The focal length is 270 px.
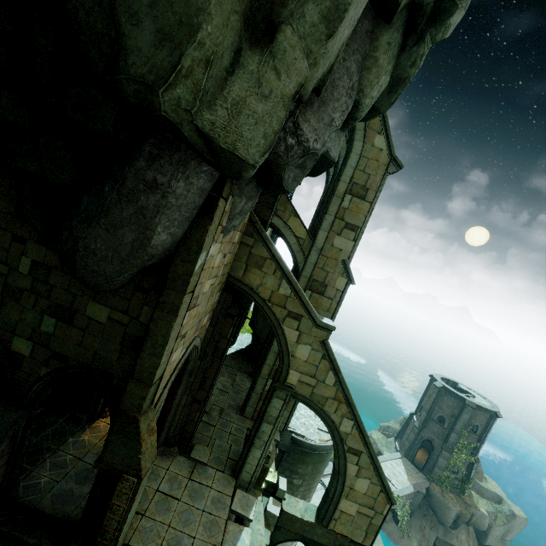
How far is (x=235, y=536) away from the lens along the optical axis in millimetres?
9258

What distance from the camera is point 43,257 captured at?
664 centimetres

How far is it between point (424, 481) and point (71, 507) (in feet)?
112

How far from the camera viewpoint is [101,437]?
10.8 meters

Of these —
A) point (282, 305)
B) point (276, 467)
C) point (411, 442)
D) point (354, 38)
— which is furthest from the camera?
point (411, 442)

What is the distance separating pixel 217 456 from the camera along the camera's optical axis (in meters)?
11.9

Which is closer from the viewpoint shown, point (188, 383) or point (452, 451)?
point (188, 383)

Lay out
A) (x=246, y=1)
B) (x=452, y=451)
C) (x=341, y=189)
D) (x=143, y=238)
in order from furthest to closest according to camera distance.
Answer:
1. (x=452, y=451)
2. (x=341, y=189)
3. (x=143, y=238)
4. (x=246, y=1)

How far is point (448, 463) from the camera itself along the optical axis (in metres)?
29.4

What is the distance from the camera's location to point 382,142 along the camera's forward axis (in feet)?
44.9

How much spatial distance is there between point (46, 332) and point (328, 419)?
9.81 metres

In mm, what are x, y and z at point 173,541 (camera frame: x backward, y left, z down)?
(-8383, 3052, 8239)

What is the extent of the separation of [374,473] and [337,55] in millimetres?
13882

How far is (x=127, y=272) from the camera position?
589 cm

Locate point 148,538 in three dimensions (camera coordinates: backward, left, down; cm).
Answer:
(-817, 374, 795)

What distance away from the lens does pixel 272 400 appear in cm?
1070

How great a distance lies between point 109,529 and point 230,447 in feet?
20.9

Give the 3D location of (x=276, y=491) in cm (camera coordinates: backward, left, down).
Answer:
(-1158, -16, 928)

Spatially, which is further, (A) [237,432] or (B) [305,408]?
(B) [305,408]

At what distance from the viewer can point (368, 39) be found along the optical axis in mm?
6785

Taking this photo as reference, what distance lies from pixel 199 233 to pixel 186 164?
1.55m

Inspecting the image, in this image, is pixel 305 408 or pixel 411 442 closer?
pixel 305 408

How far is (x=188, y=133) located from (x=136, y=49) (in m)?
1.27
